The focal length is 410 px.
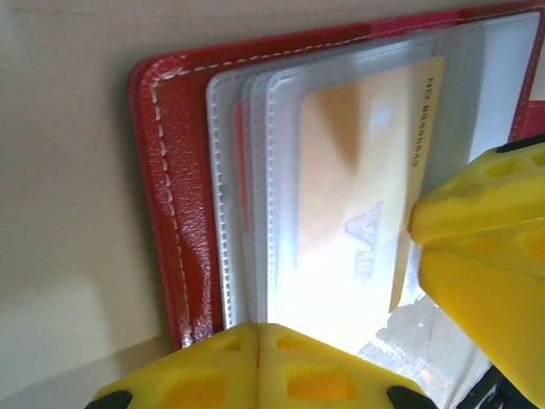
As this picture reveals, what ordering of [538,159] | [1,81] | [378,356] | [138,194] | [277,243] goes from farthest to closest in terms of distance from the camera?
[378,356] → [538,159] → [277,243] → [138,194] → [1,81]

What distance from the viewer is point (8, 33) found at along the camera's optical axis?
0.167ft

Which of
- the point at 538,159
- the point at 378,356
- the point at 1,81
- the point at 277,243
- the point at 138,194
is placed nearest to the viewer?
the point at 1,81

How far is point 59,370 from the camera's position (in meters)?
0.075

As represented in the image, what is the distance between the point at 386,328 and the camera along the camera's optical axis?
16.7 cm

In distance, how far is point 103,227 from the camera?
0.070 meters

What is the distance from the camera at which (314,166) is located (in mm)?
95

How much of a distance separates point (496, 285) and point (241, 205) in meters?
0.059

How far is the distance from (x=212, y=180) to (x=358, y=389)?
0.044 meters

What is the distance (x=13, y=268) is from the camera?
0.205ft

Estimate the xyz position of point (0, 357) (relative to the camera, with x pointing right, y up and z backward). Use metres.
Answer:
(-0.045, -0.025, -0.066)

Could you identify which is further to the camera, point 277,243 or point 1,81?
point 277,243

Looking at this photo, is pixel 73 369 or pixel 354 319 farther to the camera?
pixel 354 319

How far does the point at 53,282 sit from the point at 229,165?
0.122 ft

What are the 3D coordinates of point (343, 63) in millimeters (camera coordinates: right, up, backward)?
(15, 31, -89)

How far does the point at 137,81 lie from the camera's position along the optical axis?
0.203 ft

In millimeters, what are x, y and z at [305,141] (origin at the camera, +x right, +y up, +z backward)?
(7, 14, -90)

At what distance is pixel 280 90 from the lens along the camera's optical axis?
0.256 ft

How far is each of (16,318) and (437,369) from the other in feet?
0.811

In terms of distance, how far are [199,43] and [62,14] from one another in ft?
0.074

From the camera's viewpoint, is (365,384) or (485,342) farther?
(485,342)

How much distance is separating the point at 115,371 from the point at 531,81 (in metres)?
0.180

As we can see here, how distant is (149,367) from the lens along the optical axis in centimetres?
7.1
